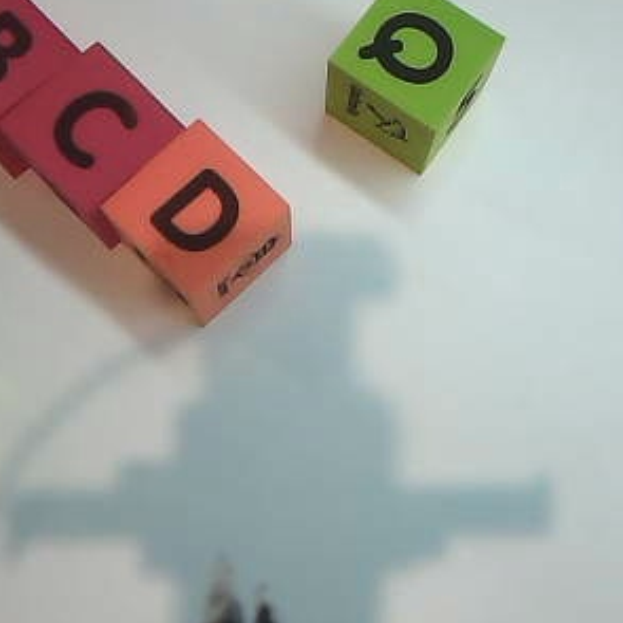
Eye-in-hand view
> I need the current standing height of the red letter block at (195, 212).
51 millimetres
